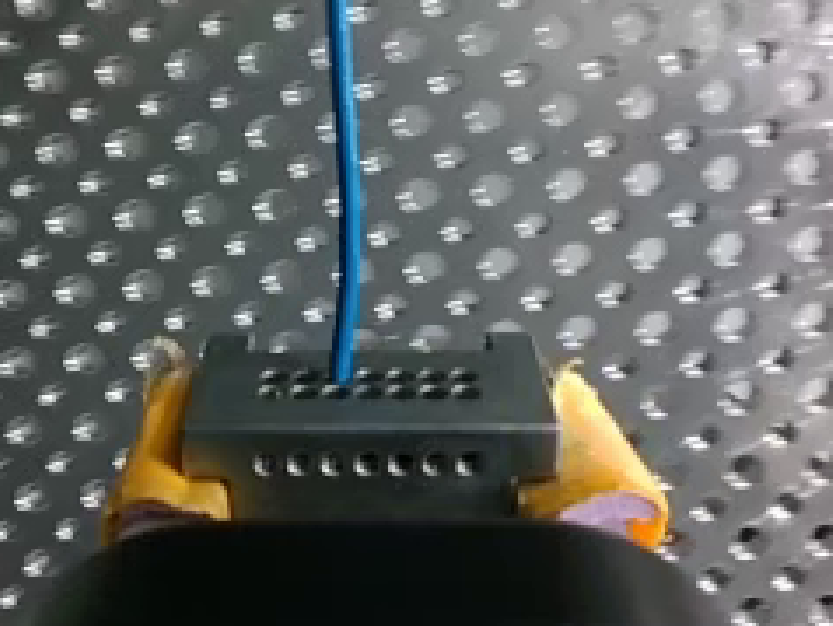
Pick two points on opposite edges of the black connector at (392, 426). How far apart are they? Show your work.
Physical span: about 4.1 cm
Opposite edges: (183, 426), (554, 426)
Apparent span = 554 - 183 = 371 px
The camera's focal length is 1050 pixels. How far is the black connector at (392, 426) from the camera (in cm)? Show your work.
Distance from the camera = focal length * physical span / apparent span = 1050 * 4.1 / 371 = 11.6 cm
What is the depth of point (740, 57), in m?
0.272
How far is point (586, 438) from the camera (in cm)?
12.1
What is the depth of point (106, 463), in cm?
30.6
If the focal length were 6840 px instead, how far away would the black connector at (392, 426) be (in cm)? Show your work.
Distance from the camera = focal length * physical span / apparent span = 6840 * 4.1 / 371 = 75.6 cm
